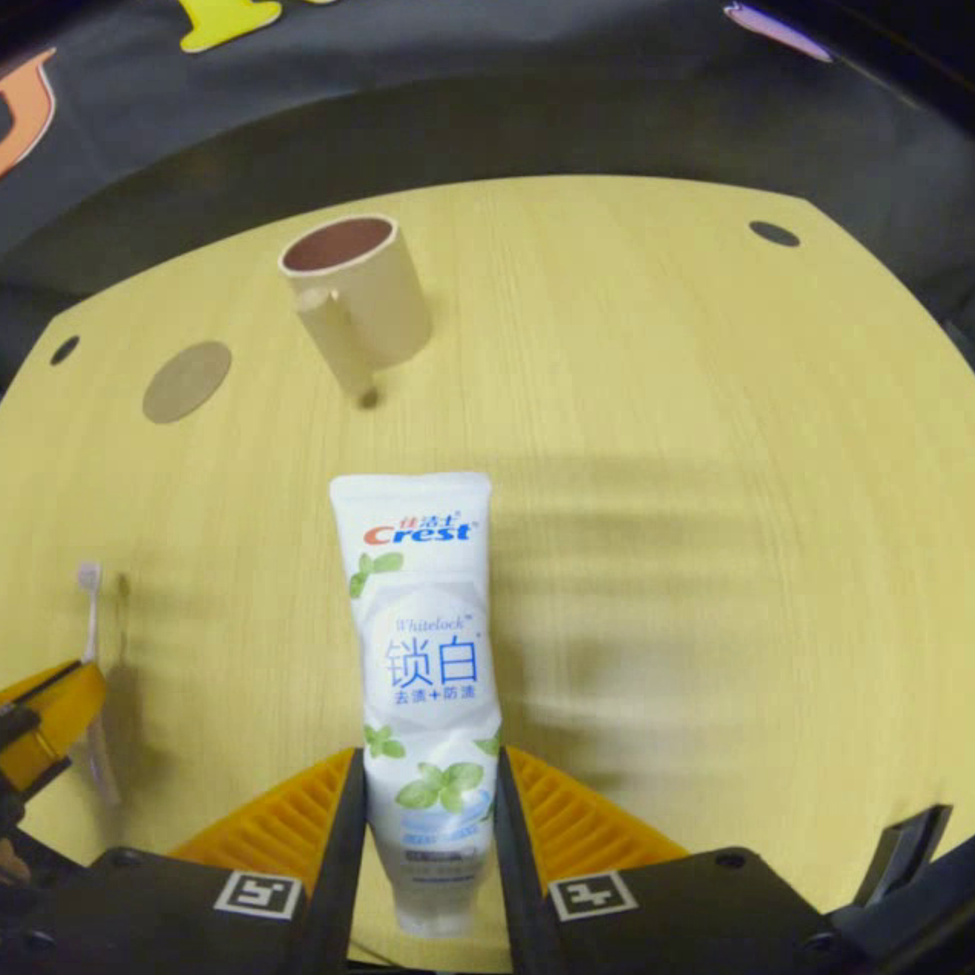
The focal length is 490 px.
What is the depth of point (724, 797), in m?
0.177
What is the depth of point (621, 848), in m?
0.077
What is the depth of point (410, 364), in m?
0.311
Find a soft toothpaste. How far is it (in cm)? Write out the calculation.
Location: (422, 656)
Endpoints: (361, 707), (499, 701)
Size in pixels = sqrt((499 - 361)**2 + (707 - 701)**2) = 138 px
Physical size ~ 3.6 cm
Depth = focal length * physical size / size in pixels = 490 * 3.6 / 138 = 12.8 cm
